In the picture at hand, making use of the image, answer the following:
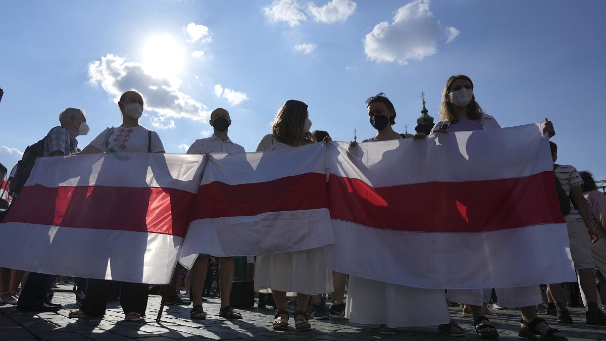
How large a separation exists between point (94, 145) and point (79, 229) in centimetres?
95

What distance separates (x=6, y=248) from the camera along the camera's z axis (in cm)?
443

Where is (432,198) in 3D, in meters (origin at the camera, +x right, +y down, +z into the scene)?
(1.18, 0.26, 3.91)

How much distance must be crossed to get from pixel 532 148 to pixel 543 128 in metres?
0.22

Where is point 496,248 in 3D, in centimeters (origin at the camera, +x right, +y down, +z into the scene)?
(164, 66, 363)

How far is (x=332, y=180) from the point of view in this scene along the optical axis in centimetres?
418

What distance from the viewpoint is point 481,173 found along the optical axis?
3893 millimetres

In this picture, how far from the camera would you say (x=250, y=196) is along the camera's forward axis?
4.21 m

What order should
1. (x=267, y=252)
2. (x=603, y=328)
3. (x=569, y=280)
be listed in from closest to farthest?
(x=569, y=280) < (x=267, y=252) < (x=603, y=328)

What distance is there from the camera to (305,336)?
3.44 meters

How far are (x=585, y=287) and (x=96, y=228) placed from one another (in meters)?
5.49

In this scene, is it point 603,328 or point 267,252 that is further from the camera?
point 603,328

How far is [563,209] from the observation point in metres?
5.20

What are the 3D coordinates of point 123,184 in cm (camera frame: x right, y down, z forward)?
(-183, 14, 439)

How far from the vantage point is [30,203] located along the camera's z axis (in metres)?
4.68

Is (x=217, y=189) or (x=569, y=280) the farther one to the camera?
(x=217, y=189)

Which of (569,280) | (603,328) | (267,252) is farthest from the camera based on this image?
(603,328)

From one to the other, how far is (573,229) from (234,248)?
4132 mm

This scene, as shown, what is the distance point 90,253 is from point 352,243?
2.47 m

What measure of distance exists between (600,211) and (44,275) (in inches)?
272

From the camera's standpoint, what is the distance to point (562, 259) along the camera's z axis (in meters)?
3.42

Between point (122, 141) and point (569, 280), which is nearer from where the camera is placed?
point (569, 280)

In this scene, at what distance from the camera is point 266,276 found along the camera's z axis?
4.03m
